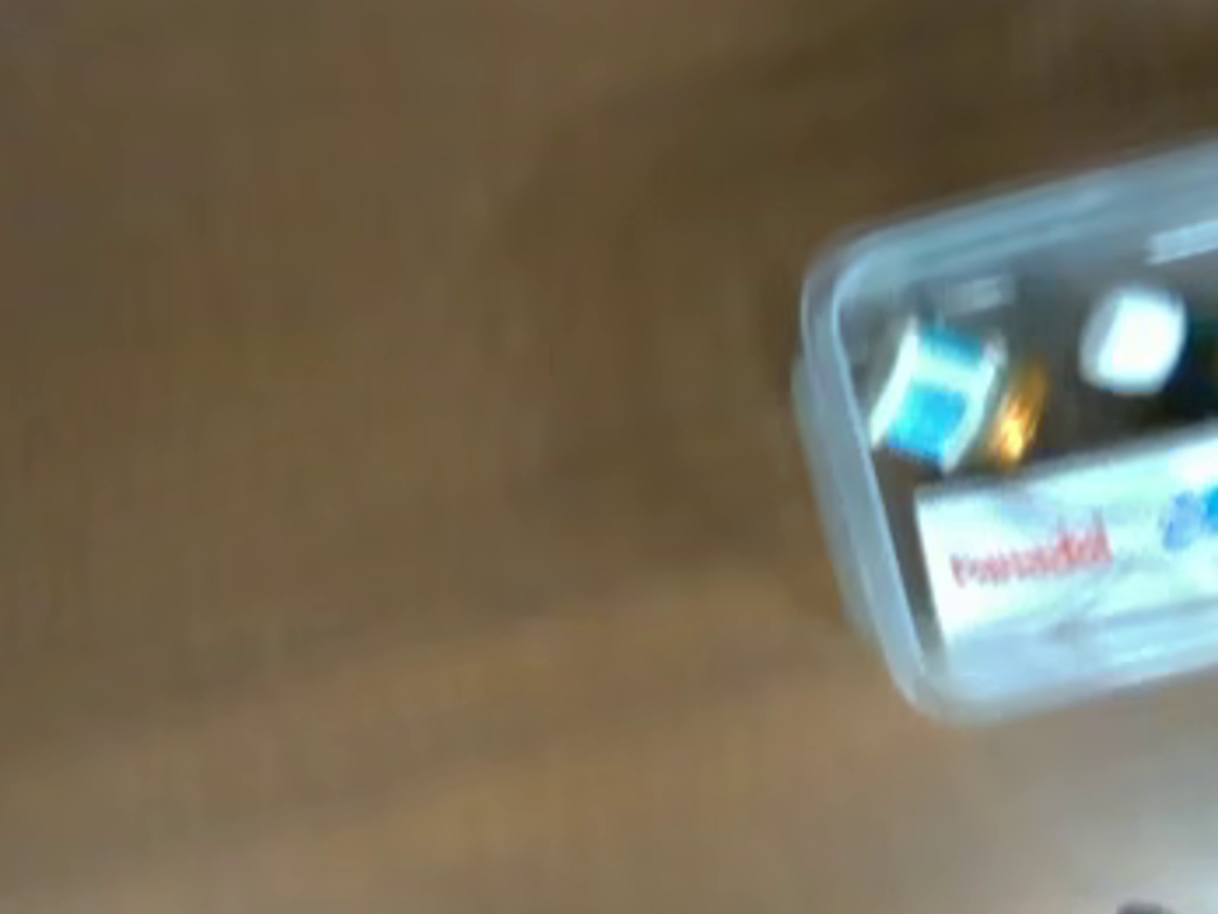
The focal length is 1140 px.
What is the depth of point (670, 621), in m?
0.404
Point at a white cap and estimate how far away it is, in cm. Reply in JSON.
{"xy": [1132, 330], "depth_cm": 36.6}
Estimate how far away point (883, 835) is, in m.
0.402
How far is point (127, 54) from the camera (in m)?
0.409
